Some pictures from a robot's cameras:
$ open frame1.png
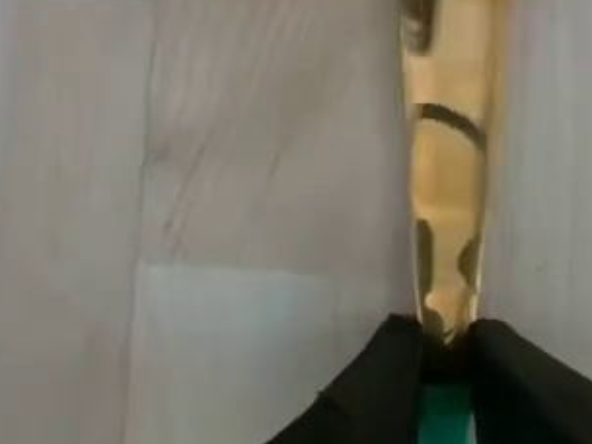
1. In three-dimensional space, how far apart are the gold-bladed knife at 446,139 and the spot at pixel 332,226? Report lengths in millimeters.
About 24 mm.
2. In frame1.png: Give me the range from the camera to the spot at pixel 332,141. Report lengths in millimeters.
Approximately 110 mm.
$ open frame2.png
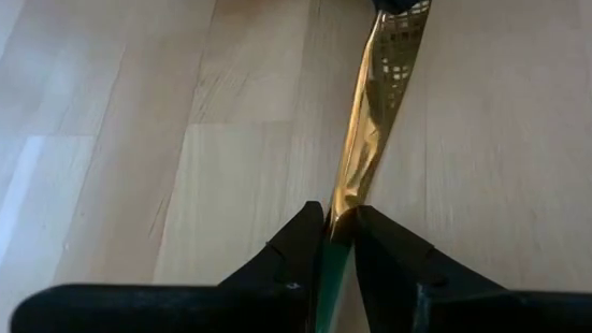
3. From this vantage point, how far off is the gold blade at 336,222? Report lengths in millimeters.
The camera is 108 mm from the gold blade at 336,222.
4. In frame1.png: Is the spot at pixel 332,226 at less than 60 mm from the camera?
no
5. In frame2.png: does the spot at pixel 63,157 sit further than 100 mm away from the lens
yes
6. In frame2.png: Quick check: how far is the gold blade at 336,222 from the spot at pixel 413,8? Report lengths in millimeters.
Around 84 mm.
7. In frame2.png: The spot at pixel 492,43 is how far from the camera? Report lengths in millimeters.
Its depth is about 118 mm.
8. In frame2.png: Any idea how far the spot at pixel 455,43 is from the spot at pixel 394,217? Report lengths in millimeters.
I get 66 mm.
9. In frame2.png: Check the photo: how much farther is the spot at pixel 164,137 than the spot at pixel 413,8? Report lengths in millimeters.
My estimate is 21 mm.
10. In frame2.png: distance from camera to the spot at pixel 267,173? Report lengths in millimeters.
That's 130 mm.
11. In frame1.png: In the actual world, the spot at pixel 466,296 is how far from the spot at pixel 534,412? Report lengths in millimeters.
It comes to 33 mm.
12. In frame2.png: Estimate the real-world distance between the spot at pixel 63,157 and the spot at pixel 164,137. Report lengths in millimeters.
It's about 56 mm.
